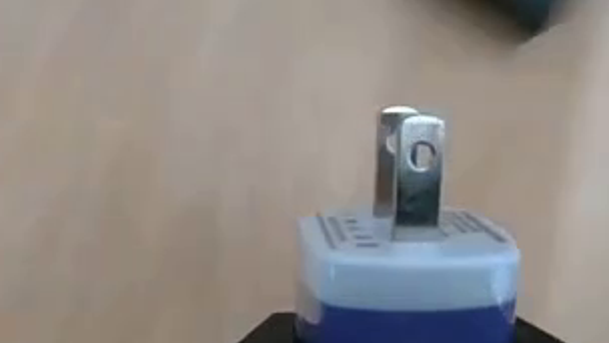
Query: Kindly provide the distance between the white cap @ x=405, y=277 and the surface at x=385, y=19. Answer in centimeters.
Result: Approximately 8.7 cm.
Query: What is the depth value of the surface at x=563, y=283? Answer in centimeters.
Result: Approximately 14.8 cm.
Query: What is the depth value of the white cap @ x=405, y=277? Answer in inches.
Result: Approximately 3.2 in.
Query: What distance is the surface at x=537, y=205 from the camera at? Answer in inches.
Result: Approximately 5.9 in.
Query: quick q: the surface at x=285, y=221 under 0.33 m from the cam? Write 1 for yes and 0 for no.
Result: 1
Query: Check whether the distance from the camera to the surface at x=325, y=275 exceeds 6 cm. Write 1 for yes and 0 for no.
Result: 1
